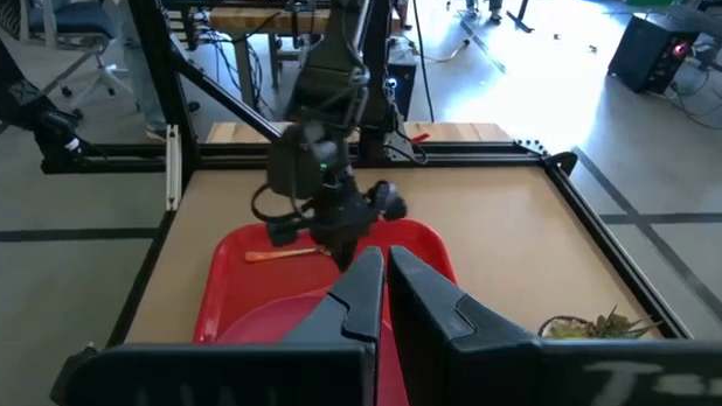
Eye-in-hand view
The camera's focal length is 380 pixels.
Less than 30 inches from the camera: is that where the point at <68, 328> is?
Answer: no
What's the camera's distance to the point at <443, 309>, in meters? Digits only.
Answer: 0.070
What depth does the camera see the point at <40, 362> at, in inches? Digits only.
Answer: 56.4
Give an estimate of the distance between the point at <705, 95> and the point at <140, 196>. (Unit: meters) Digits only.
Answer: 4.581
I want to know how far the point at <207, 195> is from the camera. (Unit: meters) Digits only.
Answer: 0.730
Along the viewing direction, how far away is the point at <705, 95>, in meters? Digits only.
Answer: 3.406
